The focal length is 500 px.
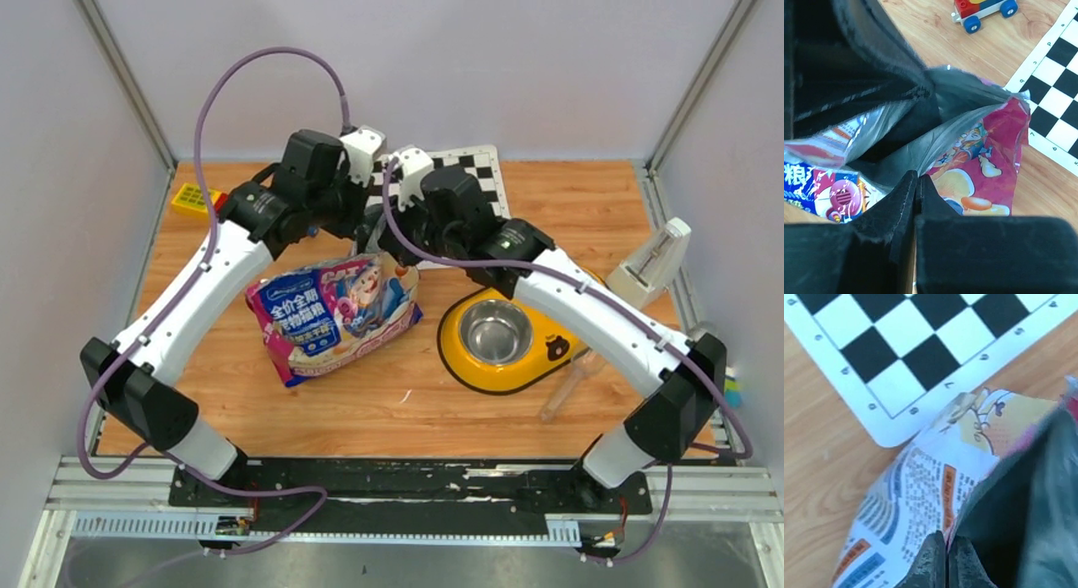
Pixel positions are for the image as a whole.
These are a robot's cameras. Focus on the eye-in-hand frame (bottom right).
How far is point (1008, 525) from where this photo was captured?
0.473 ft

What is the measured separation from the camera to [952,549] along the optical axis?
0.13 m

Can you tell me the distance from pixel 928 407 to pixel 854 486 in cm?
9.0

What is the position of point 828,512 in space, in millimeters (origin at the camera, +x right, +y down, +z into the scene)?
(-86, 60, 419)

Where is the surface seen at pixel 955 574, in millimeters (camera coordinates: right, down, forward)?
(5, 30, 108)

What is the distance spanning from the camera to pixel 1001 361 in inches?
16.75

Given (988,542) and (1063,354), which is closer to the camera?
(988,542)

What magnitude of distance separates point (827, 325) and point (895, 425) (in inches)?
4.06

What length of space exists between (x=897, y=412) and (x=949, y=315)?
0.305 ft

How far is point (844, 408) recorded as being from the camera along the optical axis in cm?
42.8

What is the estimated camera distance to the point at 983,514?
0.461 ft

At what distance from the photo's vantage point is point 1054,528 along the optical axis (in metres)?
0.14

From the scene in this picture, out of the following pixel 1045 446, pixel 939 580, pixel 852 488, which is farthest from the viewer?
pixel 852 488

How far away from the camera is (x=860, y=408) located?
0.43 meters

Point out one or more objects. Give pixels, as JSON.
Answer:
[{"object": "printed bag", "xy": [915, 483]}]

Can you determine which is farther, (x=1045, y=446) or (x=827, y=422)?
(x=827, y=422)

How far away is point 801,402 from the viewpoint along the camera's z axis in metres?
0.43

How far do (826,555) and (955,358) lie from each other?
0.20 meters
